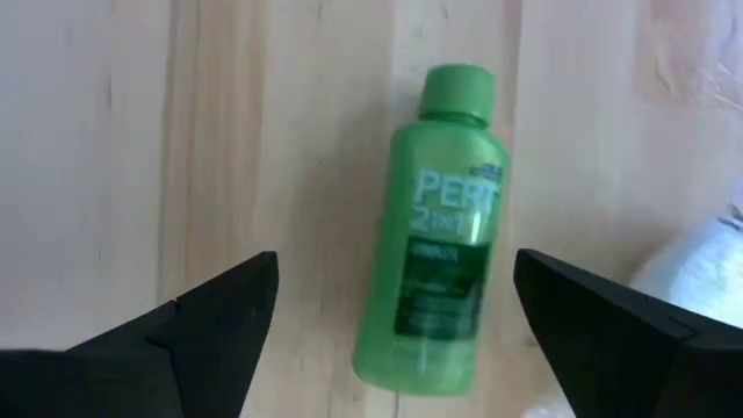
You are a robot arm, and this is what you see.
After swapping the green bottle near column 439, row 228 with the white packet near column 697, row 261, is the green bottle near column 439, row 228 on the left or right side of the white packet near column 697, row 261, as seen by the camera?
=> right
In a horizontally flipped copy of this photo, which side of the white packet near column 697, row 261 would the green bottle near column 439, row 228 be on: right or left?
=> right
